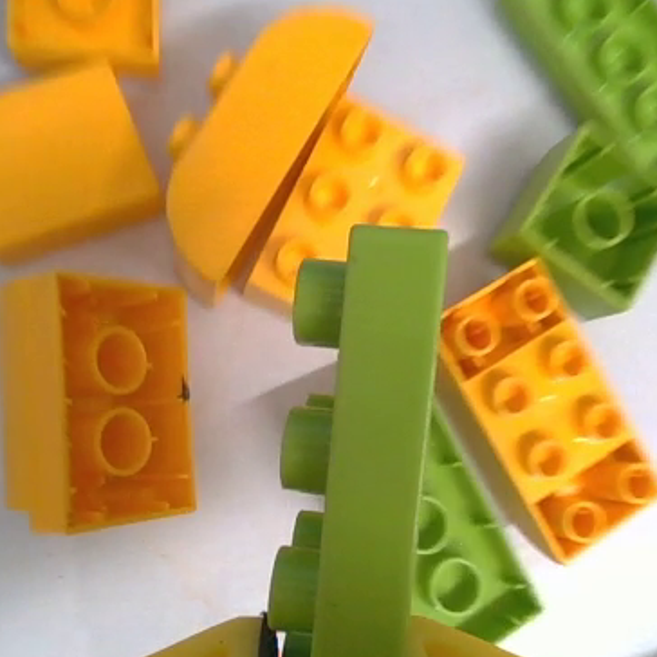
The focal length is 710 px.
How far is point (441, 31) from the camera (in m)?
0.179
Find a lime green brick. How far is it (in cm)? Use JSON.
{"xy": [600, 222], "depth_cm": 16.7}
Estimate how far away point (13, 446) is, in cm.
13.3
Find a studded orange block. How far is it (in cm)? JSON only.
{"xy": [517, 358], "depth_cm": 15.9}
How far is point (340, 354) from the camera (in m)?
0.071
